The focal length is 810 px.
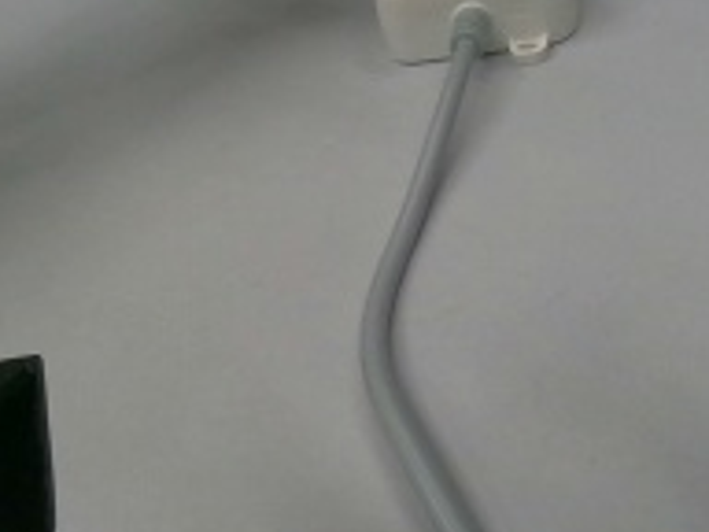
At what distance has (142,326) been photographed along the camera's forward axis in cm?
24.9

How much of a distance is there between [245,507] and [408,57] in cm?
17.9

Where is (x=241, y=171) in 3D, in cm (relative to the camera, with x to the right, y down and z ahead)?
(-4.0, -3.3, 28.8)

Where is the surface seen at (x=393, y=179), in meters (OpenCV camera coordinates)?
(0.013, -0.028, 0.262)

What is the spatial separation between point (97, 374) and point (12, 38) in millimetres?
259

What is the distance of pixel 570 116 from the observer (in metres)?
0.258

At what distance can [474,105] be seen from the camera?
0.276m

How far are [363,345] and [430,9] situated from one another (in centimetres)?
13.3

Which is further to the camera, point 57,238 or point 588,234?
point 57,238

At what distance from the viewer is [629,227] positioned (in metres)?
0.220

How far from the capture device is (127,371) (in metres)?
0.237

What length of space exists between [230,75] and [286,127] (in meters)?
0.053

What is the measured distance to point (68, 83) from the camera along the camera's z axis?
0.374 m

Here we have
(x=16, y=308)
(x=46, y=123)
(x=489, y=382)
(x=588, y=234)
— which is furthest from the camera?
(x=46, y=123)

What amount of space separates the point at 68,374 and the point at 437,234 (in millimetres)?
120

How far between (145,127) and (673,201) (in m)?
0.205

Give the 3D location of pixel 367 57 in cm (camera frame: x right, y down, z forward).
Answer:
(0.5, -8.0, 31.5)

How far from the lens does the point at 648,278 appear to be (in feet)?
0.675

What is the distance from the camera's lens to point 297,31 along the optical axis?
346mm

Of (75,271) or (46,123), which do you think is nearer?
(75,271)

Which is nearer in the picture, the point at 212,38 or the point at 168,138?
the point at 168,138

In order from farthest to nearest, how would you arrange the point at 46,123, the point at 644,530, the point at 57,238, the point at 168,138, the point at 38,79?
the point at 38,79 → the point at 46,123 → the point at 168,138 → the point at 57,238 → the point at 644,530

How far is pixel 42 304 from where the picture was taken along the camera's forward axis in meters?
0.270
